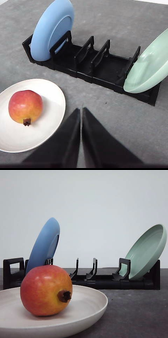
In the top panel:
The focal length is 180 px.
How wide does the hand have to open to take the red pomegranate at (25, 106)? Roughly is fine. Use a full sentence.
The real-world width of the red pomegranate at (25, 106) is close to 8 cm.
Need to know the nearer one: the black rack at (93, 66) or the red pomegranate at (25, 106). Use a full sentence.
Looking at the black rack at (93, 66) and the red pomegranate at (25, 106), what sits nearer the lens is the red pomegranate.
